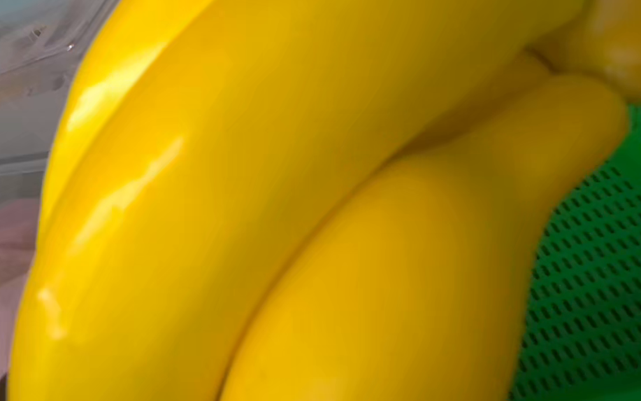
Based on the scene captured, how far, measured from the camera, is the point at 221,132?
0.052m

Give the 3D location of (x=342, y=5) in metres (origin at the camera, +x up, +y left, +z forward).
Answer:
(0.022, -0.002, 0.055)

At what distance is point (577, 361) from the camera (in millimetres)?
341

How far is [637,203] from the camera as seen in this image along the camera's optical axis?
0.376 metres

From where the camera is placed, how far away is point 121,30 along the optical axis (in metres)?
0.064

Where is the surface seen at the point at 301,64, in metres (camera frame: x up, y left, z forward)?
(0.015, 0.002, 0.054)

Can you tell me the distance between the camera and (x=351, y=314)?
5.7 centimetres

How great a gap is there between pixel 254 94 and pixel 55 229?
29 millimetres

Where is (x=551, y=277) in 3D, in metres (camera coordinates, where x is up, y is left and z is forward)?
(-0.043, -0.147, 0.369)

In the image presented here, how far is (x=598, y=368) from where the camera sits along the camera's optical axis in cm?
33.7

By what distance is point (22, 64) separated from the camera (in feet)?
1.430

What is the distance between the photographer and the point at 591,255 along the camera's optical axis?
0.370 m

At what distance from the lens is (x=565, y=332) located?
0.351m
